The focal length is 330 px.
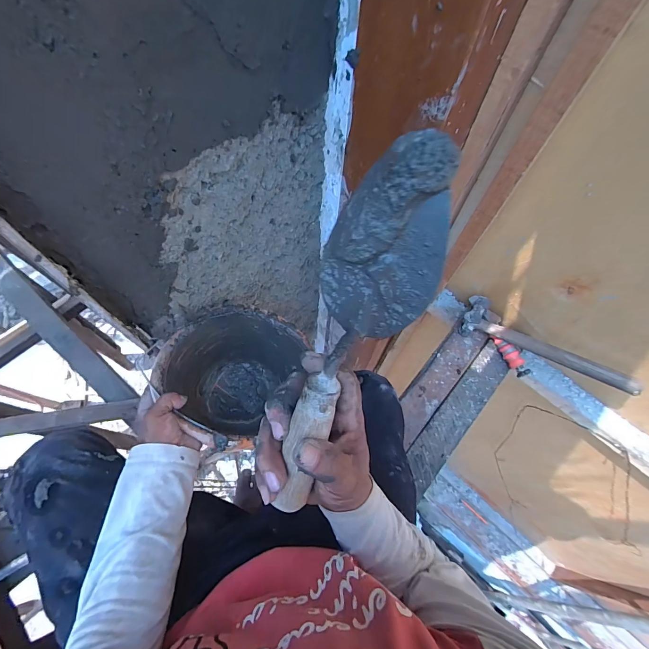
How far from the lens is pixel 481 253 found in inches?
27.96

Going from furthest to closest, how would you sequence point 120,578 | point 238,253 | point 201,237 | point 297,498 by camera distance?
point 238,253
point 201,237
point 120,578
point 297,498

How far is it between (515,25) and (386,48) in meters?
0.144

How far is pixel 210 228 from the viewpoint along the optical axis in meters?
0.512

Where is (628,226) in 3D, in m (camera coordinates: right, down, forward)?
(0.466, -0.151, 0.506)

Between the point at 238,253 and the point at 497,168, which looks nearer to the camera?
the point at 497,168

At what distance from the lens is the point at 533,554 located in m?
1.616

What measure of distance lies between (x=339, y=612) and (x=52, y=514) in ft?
1.148

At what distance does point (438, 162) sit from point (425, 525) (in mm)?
2384

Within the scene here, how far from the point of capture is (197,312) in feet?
2.029

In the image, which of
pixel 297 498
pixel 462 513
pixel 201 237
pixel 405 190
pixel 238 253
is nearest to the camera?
pixel 405 190

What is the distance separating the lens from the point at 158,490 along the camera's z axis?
1.389 feet

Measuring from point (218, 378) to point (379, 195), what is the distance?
0.574 meters

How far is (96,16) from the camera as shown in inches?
10.08

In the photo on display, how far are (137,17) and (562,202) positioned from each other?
0.683m

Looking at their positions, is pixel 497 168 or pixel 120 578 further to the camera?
pixel 497 168

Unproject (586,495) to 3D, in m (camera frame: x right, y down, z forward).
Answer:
(0.814, 0.531, 1.025)

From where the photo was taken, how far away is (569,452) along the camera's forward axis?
3.090 feet

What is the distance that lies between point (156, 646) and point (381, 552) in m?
0.260

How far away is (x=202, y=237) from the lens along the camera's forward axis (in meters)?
0.515

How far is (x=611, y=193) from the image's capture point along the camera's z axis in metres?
0.534

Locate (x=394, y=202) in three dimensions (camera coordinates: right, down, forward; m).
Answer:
(0.045, -0.079, 0.213)

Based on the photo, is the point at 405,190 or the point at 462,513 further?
the point at 462,513
